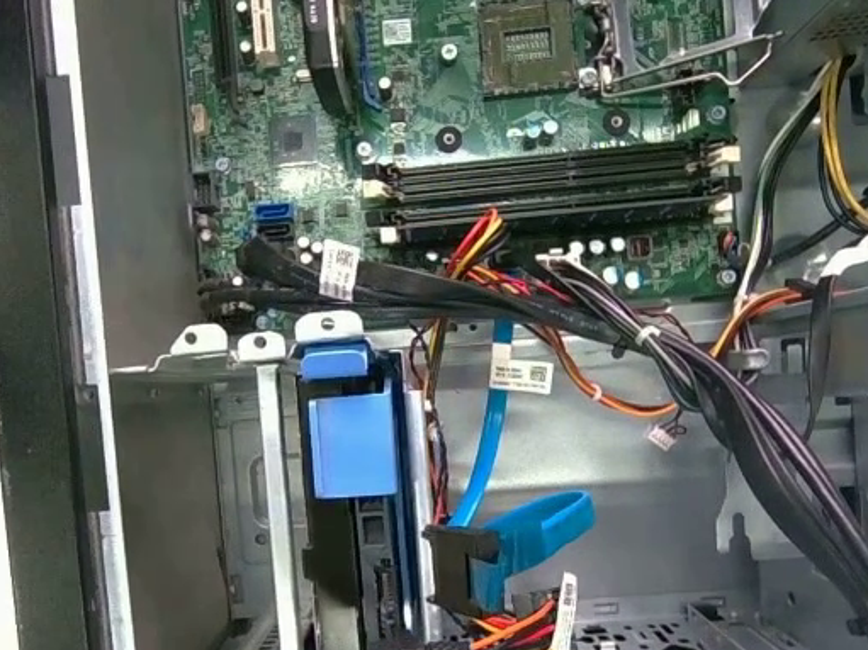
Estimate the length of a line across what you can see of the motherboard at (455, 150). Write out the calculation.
Actual span ≈ 23.8 cm
Opposite edges: (191, 150), (734, 150)
Span in pixels = 734 - 191 = 543 px
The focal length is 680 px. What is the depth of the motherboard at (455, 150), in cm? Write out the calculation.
Distance = focal length * actual span / span in pixels = 680 * 23.8 / 543 = 29.8 cm
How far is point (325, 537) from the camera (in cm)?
17.9
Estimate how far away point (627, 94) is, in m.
0.297
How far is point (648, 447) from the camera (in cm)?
32.0
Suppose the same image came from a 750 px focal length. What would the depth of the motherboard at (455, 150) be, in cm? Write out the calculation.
Distance = focal length * actual span / span in pixels = 750 * 23.8 / 543 = 32.9 cm
